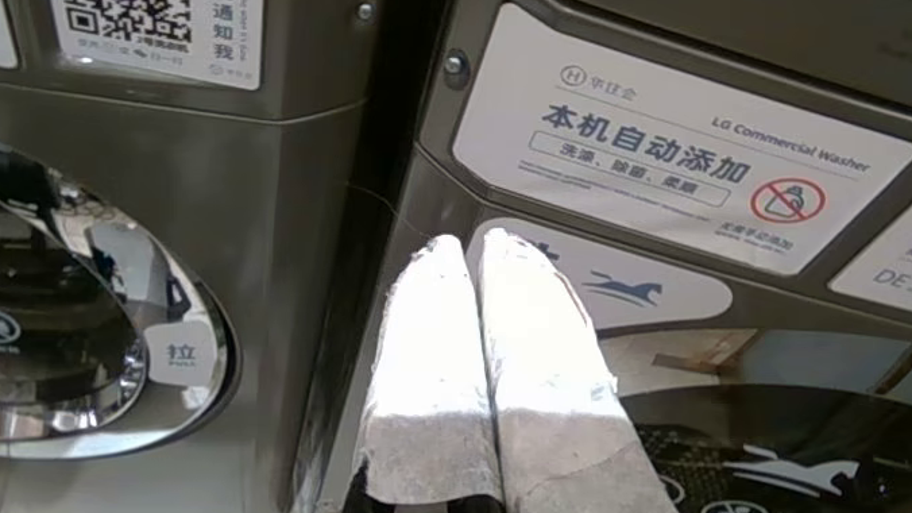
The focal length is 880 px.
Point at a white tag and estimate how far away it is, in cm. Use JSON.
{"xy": [598, 131], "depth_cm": 40.4}
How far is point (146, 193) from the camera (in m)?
0.523
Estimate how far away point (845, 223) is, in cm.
41.9
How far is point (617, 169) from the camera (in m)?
0.421
